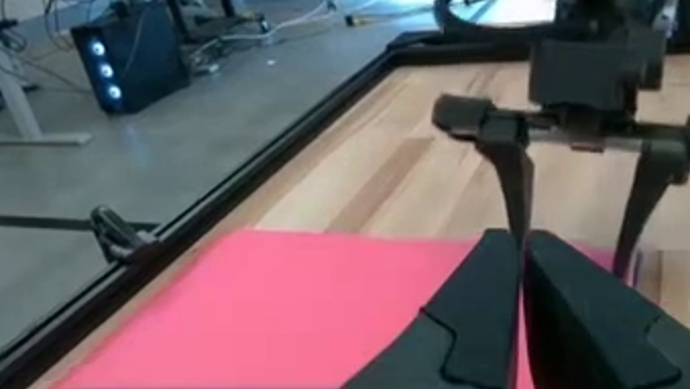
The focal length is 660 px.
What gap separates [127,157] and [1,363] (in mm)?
3015

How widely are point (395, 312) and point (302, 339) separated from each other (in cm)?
5.4

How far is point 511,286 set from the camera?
8.1 centimetres

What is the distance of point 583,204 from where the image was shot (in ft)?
1.452

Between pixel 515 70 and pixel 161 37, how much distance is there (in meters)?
3.781

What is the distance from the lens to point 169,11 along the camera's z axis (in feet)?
14.110

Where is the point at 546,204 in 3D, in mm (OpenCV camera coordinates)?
(144, 8, 457)

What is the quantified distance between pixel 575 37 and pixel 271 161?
34.9 cm

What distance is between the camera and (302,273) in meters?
0.443

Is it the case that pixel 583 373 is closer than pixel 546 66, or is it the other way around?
pixel 583 373

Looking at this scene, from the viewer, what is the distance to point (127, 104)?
404.0 cm

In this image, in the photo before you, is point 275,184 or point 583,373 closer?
point 583,373

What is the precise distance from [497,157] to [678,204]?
0.141 metres

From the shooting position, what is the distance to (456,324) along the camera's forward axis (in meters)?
0.072

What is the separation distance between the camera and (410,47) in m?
0.830

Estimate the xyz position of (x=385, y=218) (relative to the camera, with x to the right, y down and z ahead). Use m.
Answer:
(0.031, 0.017, 0.481)

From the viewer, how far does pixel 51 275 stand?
8.112 ft

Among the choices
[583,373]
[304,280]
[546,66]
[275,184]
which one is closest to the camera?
[583,373]

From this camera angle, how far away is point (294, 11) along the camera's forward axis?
4.919 meters

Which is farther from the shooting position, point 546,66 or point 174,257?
point 174,257

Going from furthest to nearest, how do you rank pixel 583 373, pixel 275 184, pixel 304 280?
1. pixel 275 184
2. pixel 304 280
3. pixel 583 373

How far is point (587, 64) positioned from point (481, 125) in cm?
8.2

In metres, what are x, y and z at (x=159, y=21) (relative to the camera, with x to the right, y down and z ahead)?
(-1.090, -1.049, 4.160)
